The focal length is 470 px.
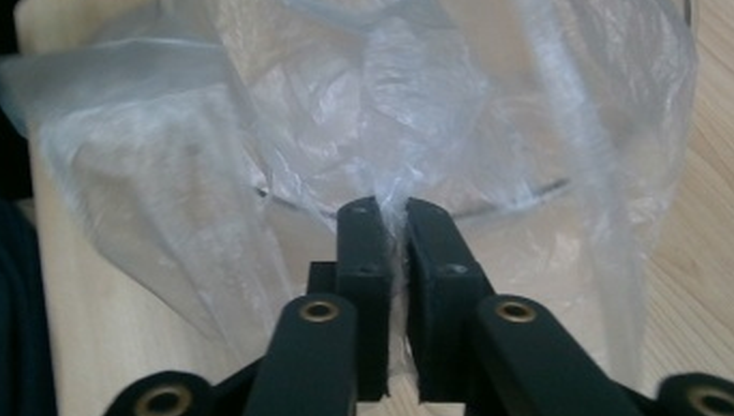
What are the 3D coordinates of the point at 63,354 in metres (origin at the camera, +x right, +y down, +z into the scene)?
(-0.182, 0.088, 0.272)

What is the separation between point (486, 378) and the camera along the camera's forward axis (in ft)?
0.235

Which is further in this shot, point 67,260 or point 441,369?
point 67,260

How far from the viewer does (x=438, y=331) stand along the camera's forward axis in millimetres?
78

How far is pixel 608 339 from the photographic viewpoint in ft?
0.773

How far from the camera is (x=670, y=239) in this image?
26.1cm

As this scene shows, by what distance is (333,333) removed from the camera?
0.215ft

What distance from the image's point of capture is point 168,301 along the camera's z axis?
266 mm

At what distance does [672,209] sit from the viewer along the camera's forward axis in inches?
10.56

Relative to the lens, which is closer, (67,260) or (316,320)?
(316,320)

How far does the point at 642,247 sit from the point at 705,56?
15.2 cm

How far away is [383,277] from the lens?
3.14 inches

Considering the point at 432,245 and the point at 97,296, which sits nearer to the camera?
the point at 432,245

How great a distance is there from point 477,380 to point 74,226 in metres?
0.326

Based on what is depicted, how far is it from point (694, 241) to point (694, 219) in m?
0.013

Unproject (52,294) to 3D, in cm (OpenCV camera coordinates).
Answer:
(-20.2, 5.6, 29.1)

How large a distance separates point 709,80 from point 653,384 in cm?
20.0
